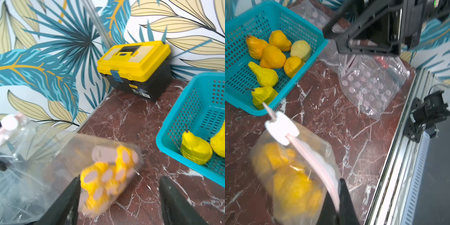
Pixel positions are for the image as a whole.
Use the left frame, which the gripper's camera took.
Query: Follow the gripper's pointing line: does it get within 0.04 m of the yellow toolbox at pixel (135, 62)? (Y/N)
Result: N
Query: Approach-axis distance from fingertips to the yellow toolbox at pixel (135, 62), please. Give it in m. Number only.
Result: 0.430
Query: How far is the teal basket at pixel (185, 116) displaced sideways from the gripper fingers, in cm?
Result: 19.3 to the right
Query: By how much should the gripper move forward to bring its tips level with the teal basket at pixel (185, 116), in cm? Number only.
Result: 26.4
